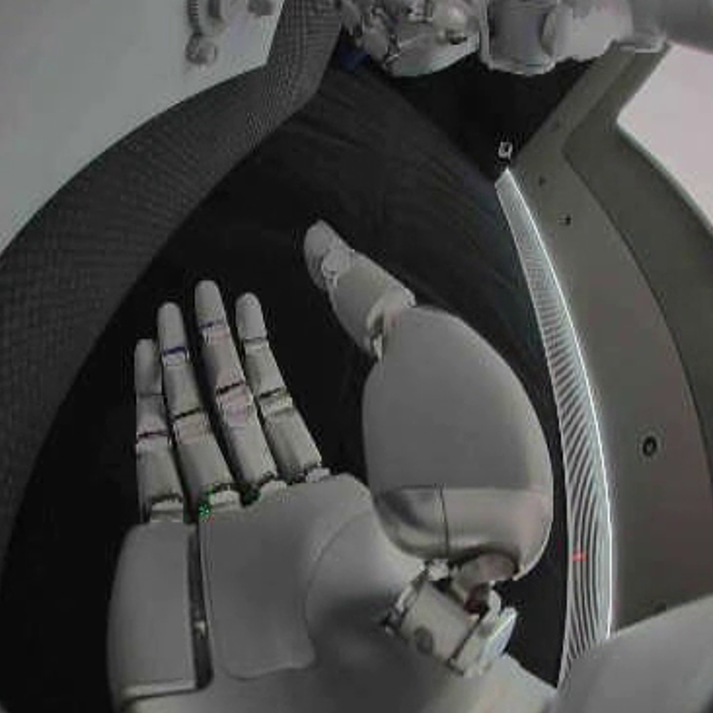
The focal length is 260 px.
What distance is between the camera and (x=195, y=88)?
0.484 feet

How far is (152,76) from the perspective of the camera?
0.321ft

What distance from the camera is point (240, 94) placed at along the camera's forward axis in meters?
0.229

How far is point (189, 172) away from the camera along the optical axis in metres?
0.218

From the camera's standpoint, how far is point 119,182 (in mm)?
124

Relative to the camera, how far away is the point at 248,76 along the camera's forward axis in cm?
22.0

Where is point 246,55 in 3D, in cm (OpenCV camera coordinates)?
(-11.0, -25.2, 18.5)

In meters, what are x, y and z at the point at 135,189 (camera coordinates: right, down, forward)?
(-0.177, -0.105, 0.146)

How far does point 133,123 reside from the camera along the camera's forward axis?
0.106 m

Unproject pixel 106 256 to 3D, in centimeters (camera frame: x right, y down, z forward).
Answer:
(-20.1, -6.1, 14.4)

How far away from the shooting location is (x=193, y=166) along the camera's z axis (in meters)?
0.219

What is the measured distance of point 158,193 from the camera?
18.2 centimetres
